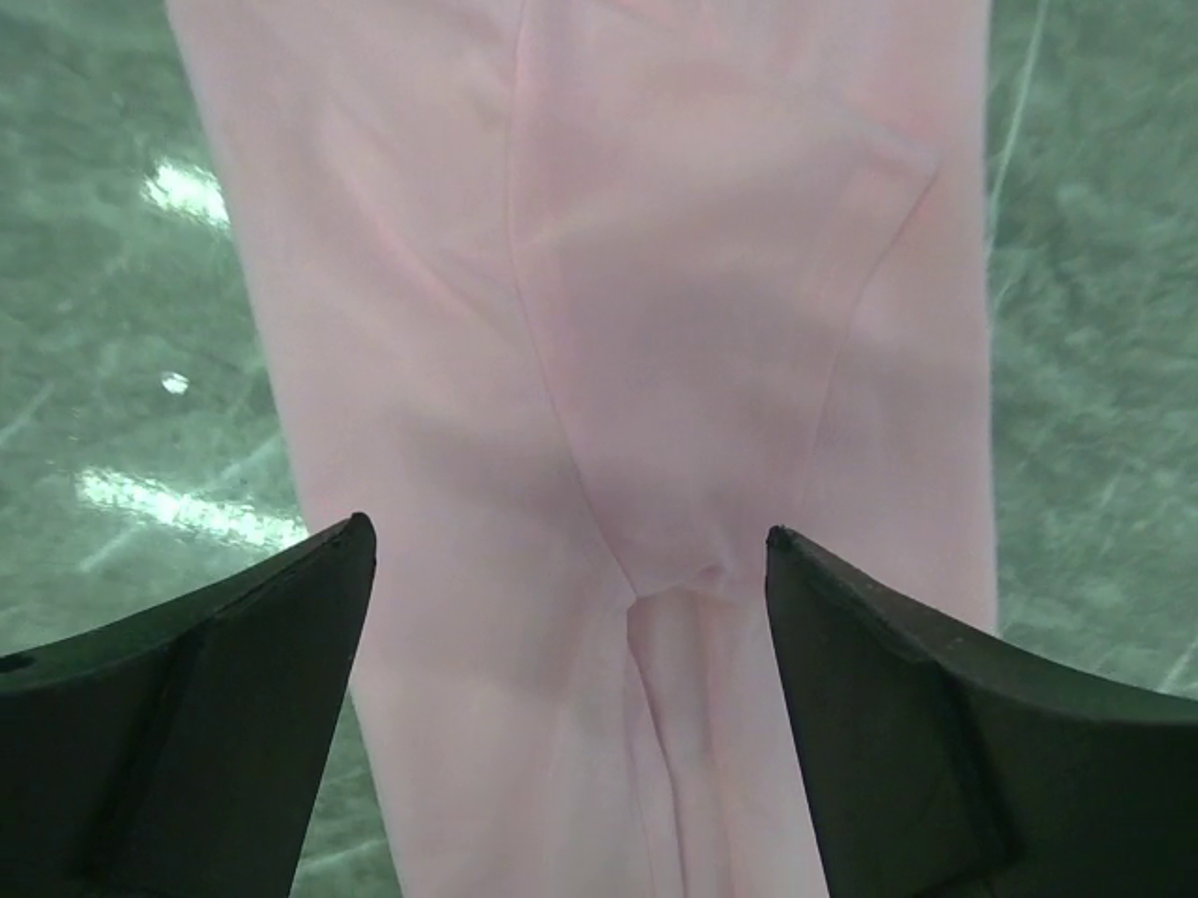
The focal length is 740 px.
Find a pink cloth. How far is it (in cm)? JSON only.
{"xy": [618, 281], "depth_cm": 22.9}
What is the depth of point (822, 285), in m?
0.238
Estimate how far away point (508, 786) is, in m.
0.247
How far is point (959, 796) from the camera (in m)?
0.070
